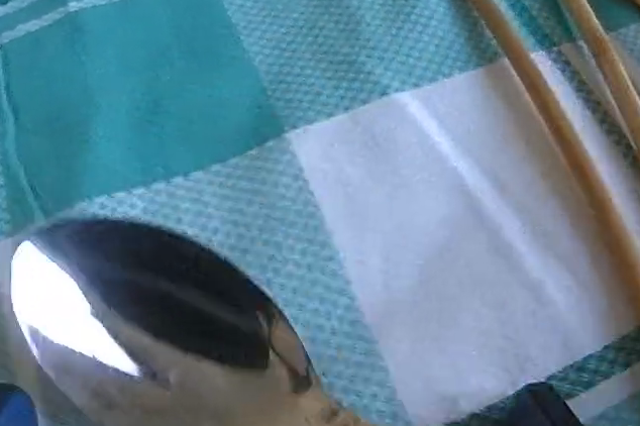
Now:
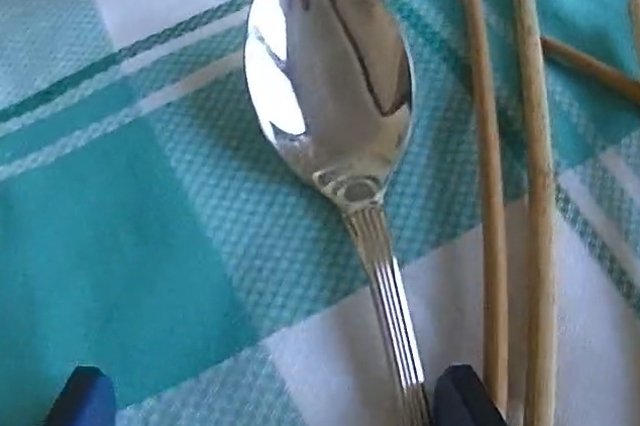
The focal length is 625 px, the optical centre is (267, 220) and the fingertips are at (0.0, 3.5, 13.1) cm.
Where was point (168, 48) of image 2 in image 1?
out of view
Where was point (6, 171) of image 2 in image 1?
[77, 5]
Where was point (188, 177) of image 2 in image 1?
[238, 15]
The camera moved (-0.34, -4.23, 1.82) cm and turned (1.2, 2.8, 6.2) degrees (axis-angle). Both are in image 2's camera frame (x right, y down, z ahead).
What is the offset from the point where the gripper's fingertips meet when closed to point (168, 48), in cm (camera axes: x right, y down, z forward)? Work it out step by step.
Same point in image 1: out of view, so can't triangulate
Depth ≈ 17.3 cm
Right of the camera ≈ -2.9 cm
Down from the camera ≈ -4.9 cm
Offset = (right, down, depth) - fingertips = (-2.9, -4.9, 17.3) - (0.0, 3.5, 13.1) = (-2.9, -8.4, 4.2) cm
If I closed now, would that point be between the fingertips? no
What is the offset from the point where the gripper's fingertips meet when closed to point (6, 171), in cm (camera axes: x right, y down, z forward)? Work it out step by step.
Same point in image 1: (77, 5)
Lens distortion: too large to triangulate
Depth ≈ 15.9 cm
Right of the camera ≈ -7.1 cm
Down from the camera ≈ -1.3 cm
Offset = (right, down, depth) - fingertips = (-7.1, -1.3, 15.9) - (0.0, 3.5, 13.1) = (-7.1, -4.8, 2.8) cm
If I closed now, would that point be between the fingertips? no
